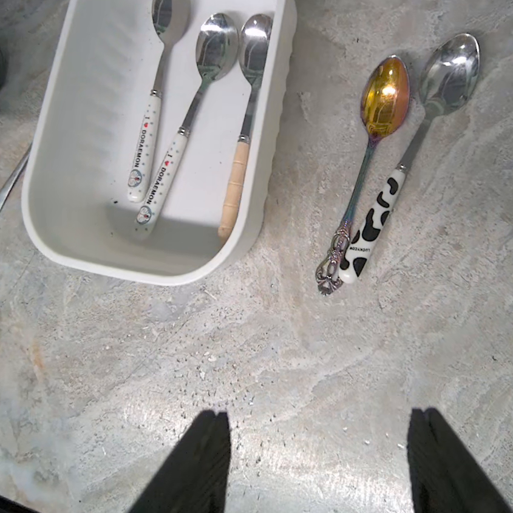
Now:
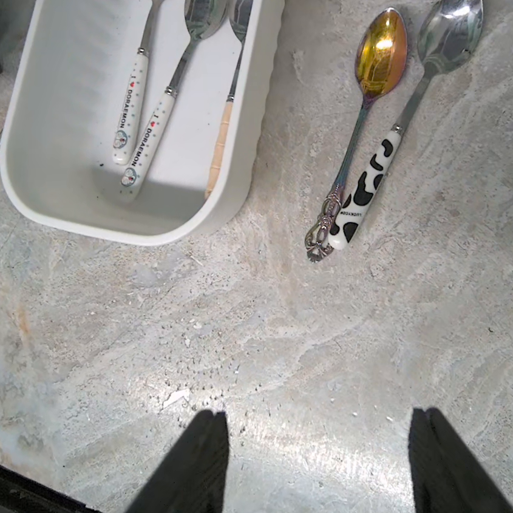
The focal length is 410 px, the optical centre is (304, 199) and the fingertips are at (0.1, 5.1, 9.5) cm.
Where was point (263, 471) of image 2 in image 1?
[278, 501]
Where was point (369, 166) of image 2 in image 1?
[376, 203]
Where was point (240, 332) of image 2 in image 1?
[253, 364]
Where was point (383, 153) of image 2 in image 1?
[389, 190]
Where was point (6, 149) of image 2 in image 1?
[28, 182]
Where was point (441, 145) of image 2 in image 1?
[443, 182]
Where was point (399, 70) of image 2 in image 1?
[402, 112]
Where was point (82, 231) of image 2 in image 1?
[96, 270]
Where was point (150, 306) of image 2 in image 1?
[165, 340]
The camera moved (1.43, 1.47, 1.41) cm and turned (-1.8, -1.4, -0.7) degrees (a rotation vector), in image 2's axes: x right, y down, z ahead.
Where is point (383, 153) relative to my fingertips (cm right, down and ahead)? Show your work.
Match in image 1: (389, 190)
Lens distortion: small, but non-square pixels can throw off triangulation
Depth ≈ 26.5 cm
Right of the camera ≈ 5.1 cm
Down from the camera ≈ -2.8 cm
Offset = (right, down, depth) - fingertips = (5.1, -2.8, 26.5) - (0.1, 5.1, 9.5) = (5.0, -7.9, 17.0) cm
Is that point where the fingertips would close? no
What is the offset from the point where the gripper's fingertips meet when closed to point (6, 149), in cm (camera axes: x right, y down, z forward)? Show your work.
Match in image 1: (28, 182)
Lens distortion: small
With the camera's turn undone = (28, 182) rotated by (1.8, 1.4, 0.7) degrees = (42, 166)
Shift in x = 42 - 6 = 36 px
Pixels from centre = 42 - 304 = -262 px
Depth = (focal length · move right - pixels from centre · move ahead) / shift = (410 · 1.43 - (-262) · 1.41) / 36 = (586.3 - (-369.42)) / 36 = 955.72 / 36 = 26.5 cm
Right of the camera ≈ -19.4 cm
Down from the camera ≈ -3.0 cm
Offset = (right, down, depth) - fingertips = (-19.4, -3.0, 26.5) - (0.1, 5.1, 9.5) = (-19.5, -8.1, 17.0) cm
Is that point where the fingertips would close? no
